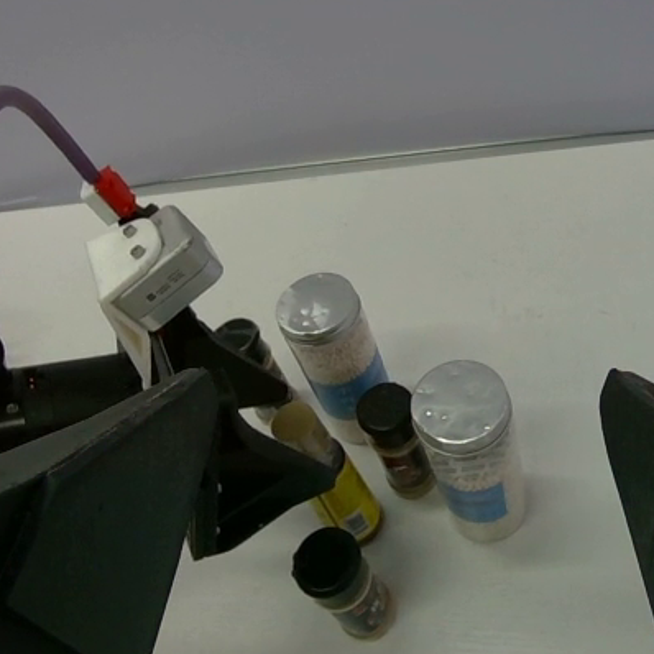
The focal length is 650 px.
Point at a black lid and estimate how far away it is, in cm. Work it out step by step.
Position in the image: (327, 561)
Edge pixels: (310, 595), (342, 531)
Apparent span = √((342 - 310)² + (595 - 531)²) = 72 px
Real span ≈ 3.9 cm
Depth = focal length × real span / apparent span = 650 × 3.9 / 72 = 35.2 cm
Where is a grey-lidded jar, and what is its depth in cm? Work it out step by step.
Position in the image: (322, 322)
Edge pixels: (305, 374), (374, 339)
Apparent span = √((374 - 305)² + (374 - 339)²) = 77 px
Real span ≈ 5.5 cm
Depth = focal length × real span / apparent span = 650 × 5.5 / 77 = 46.4 cm
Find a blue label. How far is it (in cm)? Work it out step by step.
Position in the image: (337, 400)
Edge pixels: (322, 405), (386, 376)
Apparent span = √((386 - 322)² + (405 - 376)²) = 70 px
Real span ≈ 5.4 cm
Depth = focal length × real span / apparent span = 650 × 5.4 / 70 = 50.1 cm
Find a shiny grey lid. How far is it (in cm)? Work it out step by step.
Position in the image: (462, 405)
Edge pixels: (415, 422), (507, 392)
Apparent span = √((507 - 415)² + (422 - 392)²) = 97 px
Real span ≈ 5.5 cm
Depth = focal length × real span / apparent span = 650 × 5.5 / 97 = 36.9 cm
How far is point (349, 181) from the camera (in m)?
0.770
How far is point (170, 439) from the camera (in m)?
0.124
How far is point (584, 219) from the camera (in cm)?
65.4
